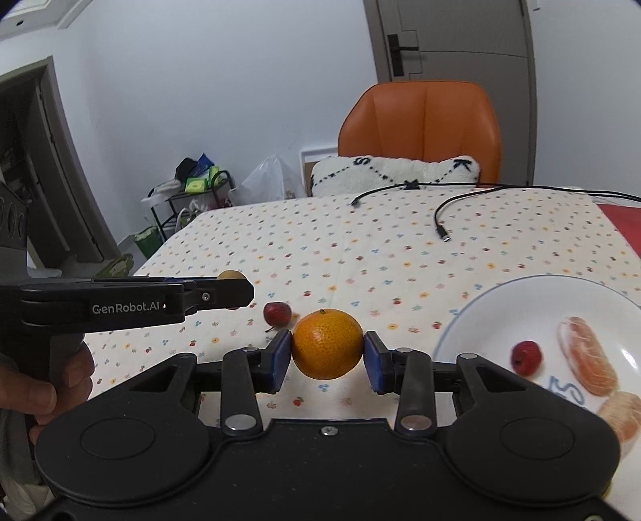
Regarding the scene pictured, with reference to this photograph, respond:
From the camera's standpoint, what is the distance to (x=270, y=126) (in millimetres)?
1605

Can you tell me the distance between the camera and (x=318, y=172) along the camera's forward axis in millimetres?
840

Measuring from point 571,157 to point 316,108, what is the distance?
1338mm

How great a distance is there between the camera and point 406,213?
0.394m

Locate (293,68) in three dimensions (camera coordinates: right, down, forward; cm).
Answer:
(-19.6, -107.2, 137.8)

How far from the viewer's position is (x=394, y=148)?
2.693 feet

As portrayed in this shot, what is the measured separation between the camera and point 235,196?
5.362 feet

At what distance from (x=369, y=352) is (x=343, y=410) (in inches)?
3.69

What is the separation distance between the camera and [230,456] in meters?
0.046

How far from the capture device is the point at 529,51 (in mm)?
1002

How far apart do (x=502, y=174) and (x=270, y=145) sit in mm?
1390

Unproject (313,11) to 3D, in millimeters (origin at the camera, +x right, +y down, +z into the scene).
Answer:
(-86, -1332, 1156)

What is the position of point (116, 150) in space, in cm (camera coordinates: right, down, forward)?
(-173.4, -93.2, 184.4)

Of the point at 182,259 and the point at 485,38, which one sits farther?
the point at 485,38

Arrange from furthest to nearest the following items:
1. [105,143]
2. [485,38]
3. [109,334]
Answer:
[105,143]
[485,38]
[109,334]

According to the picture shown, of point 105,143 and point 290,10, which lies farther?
point 105,143

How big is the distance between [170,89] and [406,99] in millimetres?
1634

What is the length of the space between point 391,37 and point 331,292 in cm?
150.7

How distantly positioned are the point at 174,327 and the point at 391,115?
0.786m

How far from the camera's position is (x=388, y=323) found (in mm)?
244

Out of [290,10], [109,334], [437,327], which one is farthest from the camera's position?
[290,10]

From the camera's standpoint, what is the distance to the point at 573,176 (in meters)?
0.956
